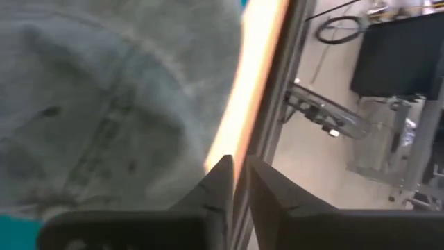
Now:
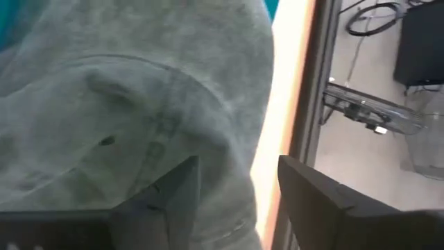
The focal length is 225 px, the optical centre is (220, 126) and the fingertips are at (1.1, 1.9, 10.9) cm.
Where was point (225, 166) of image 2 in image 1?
[178, 149]
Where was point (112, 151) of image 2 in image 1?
[56, 123]
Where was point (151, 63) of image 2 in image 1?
[107, 32]
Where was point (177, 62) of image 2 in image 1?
[136, 36]
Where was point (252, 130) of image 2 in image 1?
[213, 119]
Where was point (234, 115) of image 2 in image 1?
[193, 100]
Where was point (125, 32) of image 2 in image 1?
out of view
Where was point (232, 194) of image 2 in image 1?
[185, 179]
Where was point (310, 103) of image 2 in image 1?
[272, 100]
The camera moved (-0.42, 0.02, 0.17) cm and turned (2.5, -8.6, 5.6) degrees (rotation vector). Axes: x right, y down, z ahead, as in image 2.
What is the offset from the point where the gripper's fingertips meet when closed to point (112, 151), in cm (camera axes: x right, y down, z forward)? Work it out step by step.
Match in image 1: (56, 123)
Lens distortion: small
Without the rotation = (56, 123) rotated by (-2.5, 8.6, -5.6) degrees = (104, 146)
Shift in x = 104 - 112 = -8 px, too small to triangulate
Estimated depth ≈ 12.4 cm
Right of the camera = (x - centre x) · depth / focal length = (112 - 220) · 12.4 / 225 = -6.0 cm
Down from the camera = (y - centre y) · depth / focal length = (151 - 126) · 12.4 / 225 = 1.4 cm
Offset = (right, down, depth) - fingertips = (-6.0, 1.4, 12.4) - (1.1, 1.9, 10.9) = (-7.1, -0.5, 1.5) cm
If I closed now, would that point be between the fingertips? no
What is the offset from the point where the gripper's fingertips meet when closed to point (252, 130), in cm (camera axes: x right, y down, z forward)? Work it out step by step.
Match in image 1: (213, 119)
Lens distortion: small
Without the rotation = (213, 119) rotated by (-2.5, 8.6, -5.6) degrees = (247, 128)
Shift in x = 247 - 252 = -5 px, too small to triangulate
Estimated depth ≈ 17.1 cm
Right of the camera = (x - centre x) · depth / focal length = (252 - 220) · 17.1 / 225 = 2.4 cm
Down from the camera = (y - centre y) · depth / focal length = (130 - 126) · 17.1 / 225 = 0.3 cm
Offset = (right, down, depth) - fingertips = (2.4, 0.3, 17.1) - (1.1, 1.9, 10.9) = (1.3, -1.6, 6.2) cm
If I closed now, would that point be between the fingertips? no
